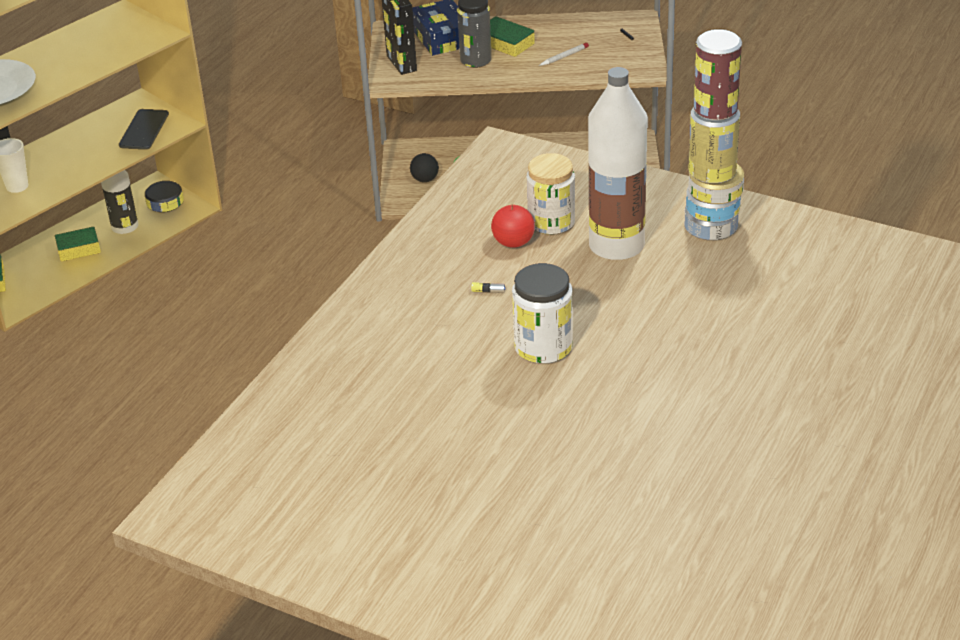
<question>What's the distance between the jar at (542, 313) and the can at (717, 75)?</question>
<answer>0.45 m</answer>
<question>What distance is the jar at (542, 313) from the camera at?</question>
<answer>2.44 m</answer>
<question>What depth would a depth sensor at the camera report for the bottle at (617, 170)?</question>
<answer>2.59 m</answer>
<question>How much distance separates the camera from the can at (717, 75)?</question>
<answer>2.54 m</answer>
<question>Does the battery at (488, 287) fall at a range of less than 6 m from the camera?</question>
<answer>yes</answer>
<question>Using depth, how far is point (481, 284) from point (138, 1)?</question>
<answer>1.46 m</answer>
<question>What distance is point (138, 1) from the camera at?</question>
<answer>3.72 m</answer>
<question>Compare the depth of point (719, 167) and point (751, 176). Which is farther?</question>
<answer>point (751, 176)</answer>
